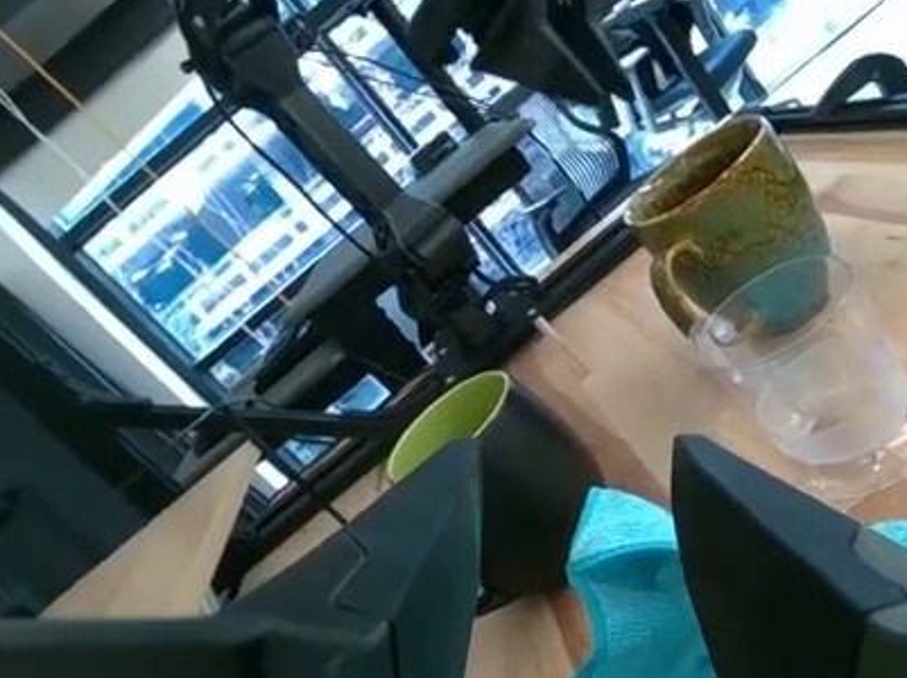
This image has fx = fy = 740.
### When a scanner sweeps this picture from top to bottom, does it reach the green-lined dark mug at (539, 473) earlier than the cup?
no

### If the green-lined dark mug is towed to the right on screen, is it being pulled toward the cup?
yes

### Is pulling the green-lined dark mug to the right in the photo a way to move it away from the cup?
no

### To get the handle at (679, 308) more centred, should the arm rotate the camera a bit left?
no

